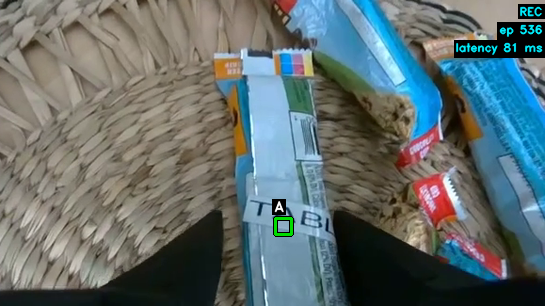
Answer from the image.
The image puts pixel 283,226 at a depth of 97 millimetres.
